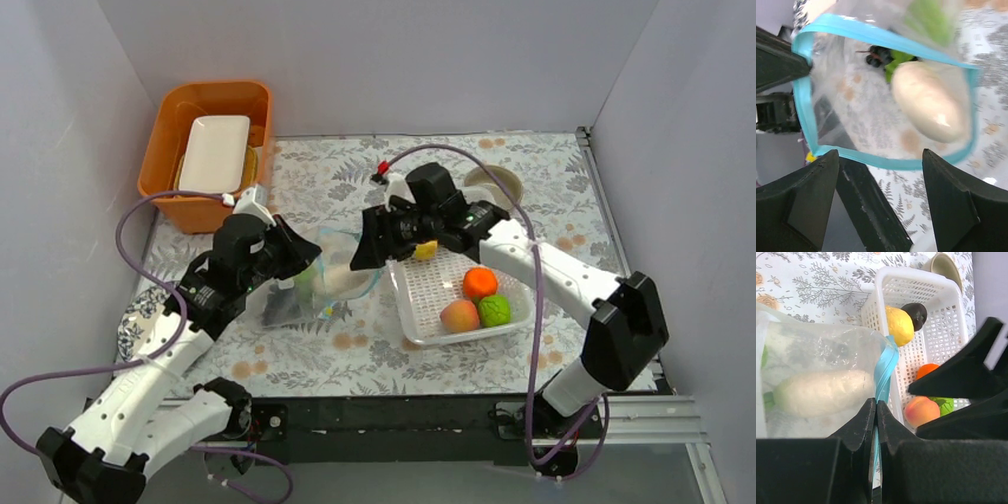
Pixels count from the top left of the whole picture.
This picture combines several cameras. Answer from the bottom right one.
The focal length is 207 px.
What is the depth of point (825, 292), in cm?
37.5
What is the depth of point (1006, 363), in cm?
20.6
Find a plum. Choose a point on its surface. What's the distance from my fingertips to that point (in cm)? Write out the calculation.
Where the fingertips would meet: at (875, 404), depth ≈ 14.9 cm
Plum: at (915, 314), depth ≈ 43.4 cm
Ahead = object depth − fingertip depth = 43.4 − 14.9 = 28.5 cm
Right of the fingertips ≈ 8.1 cm
Down from the fingertips ≈ -15.7 cm
Distance = √(ahead² + right² + down²) = √(28.5² + 8.1² + (-15.7)²) = 33.5 cm
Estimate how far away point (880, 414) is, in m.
0.111
